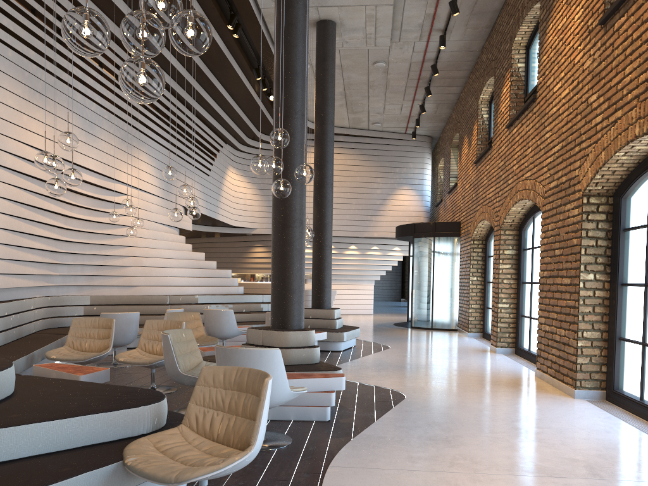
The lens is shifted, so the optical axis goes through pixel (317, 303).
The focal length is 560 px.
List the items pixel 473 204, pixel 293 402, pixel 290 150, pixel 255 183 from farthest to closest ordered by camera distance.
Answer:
1. pixel 255 183
2. pixel 473 204
3. pixel 290 150
4. pixel 293 402

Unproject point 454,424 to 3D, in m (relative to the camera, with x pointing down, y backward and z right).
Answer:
(1.07, -4.89, 1.20)

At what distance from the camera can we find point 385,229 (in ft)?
61.2

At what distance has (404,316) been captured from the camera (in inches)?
785

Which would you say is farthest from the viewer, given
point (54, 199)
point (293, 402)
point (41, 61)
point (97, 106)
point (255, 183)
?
point (255, 183)

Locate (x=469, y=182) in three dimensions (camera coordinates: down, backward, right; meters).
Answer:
(-2.80, -12.95, 3.54)

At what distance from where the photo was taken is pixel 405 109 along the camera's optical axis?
1588cm

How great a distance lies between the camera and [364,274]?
20729mm

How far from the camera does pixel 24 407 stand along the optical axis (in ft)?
9.65

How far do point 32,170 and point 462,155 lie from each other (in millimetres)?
10166

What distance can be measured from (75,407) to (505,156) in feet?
28.0

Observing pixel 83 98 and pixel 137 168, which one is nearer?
pixel 83 98

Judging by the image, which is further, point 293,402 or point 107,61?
point 107,61

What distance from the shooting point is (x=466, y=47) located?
11651 mm

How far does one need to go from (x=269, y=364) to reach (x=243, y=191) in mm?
14427

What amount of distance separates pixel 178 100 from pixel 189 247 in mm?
3389

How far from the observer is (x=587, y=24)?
235 inches

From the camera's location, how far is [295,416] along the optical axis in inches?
195

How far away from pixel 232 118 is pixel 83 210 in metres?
7.32

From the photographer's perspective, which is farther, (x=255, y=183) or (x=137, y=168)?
(x=255, y=183)

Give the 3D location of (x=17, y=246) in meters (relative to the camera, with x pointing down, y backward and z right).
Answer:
(-0.76, -7.44, -4.00)

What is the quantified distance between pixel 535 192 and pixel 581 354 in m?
2.69

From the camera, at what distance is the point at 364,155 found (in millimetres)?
18429
